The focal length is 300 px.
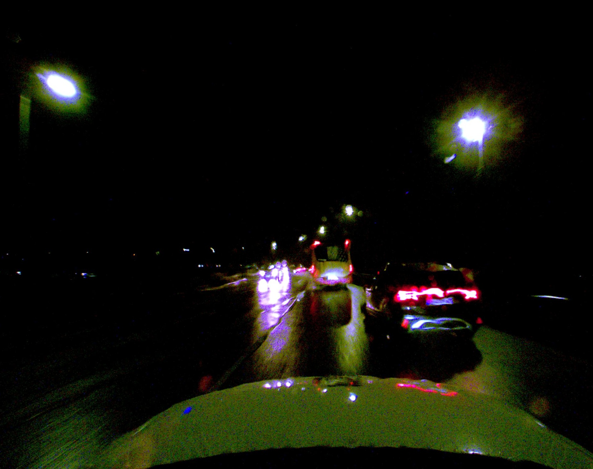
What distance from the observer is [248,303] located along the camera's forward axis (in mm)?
12885

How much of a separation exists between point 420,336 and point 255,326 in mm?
4419

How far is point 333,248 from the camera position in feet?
60.7

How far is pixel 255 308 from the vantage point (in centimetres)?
1131

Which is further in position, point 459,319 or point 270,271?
point 270,271

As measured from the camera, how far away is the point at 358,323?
758cm

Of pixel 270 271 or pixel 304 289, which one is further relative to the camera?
pixel 270 271

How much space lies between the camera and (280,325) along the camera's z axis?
25.6 ft

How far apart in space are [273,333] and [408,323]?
10.6 feet

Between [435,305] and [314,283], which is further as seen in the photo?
[314,283]

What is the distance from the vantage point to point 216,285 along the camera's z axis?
2484 cm

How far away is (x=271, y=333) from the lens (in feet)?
22.6

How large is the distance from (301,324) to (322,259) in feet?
35.2

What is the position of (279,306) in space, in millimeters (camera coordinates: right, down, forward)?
(-647, 2724, 11640)

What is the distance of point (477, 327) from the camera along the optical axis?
4.78 meters

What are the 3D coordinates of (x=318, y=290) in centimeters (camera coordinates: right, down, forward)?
(133, 335, 1836)

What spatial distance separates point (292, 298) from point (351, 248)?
240 inches

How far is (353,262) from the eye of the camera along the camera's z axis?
721 inches

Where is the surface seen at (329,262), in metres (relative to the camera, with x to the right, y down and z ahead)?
(2.03, 1.69, 18.40)

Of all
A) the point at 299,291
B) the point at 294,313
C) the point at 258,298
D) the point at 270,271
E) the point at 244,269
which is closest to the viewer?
the point at 294,313

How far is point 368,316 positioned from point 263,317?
316 cm

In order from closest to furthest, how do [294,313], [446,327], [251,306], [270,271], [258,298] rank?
[446,327] < [294,313] < [251,306] < [258,298] < [270,271]

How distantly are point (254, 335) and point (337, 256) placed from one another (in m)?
12.2
